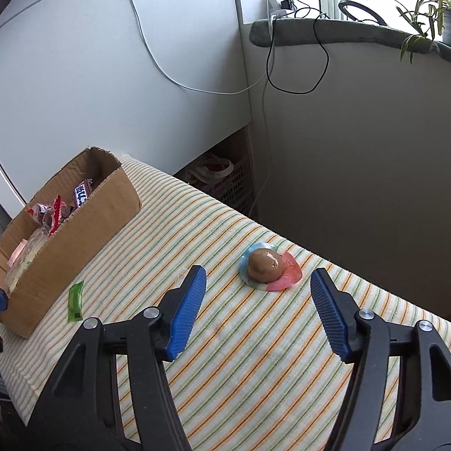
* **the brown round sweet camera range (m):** 0.157
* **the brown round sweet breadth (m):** 0.029
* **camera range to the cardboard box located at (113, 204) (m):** 0.193
